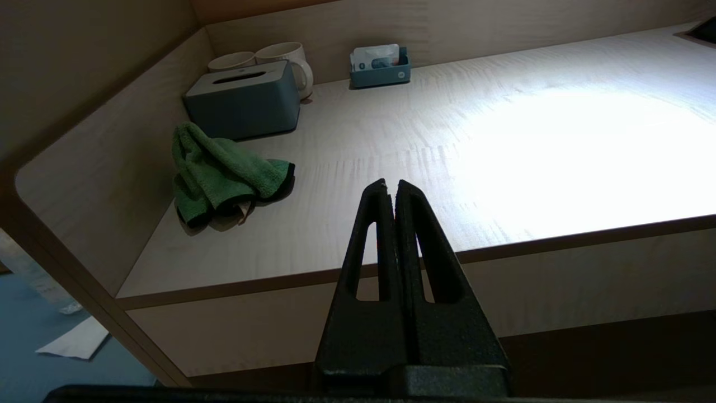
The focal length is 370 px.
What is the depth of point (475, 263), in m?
0.364
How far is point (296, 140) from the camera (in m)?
0.587
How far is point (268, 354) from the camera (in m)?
0.446
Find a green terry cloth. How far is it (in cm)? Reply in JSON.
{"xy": [225, 178], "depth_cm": 45.2}
